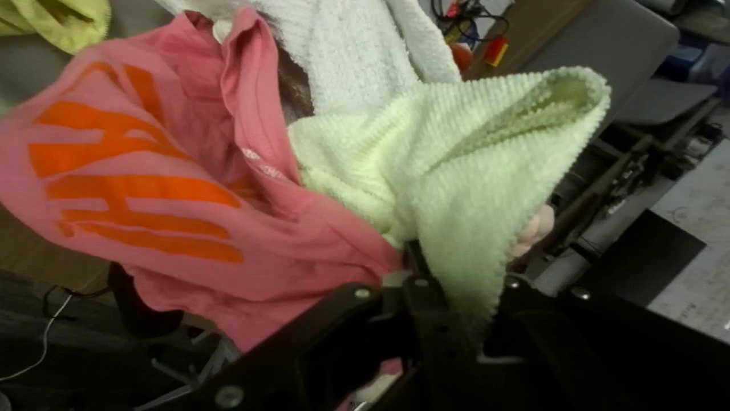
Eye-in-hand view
**Question:** the depth at the spot at pixel (443, 194)? Report lengths in centimetres. A rough figure will do. Number only.
**Answer:** 14

**Question:** the depth at the spot at pixel (462, 245)? Report lengths in centimetres. A rough figure will do. Number only.
**Answer:** 13

**Question:** the depth at the spot at pixel (616, 29)? Report lengths in centimetres. A rough figure will do. Number only.
**Answer:** 113

**Question:** the depth at the spot at pixel (290, 373)? Report lengths in centimetres. A rough figure will do. Number only.
**Answer:** 9

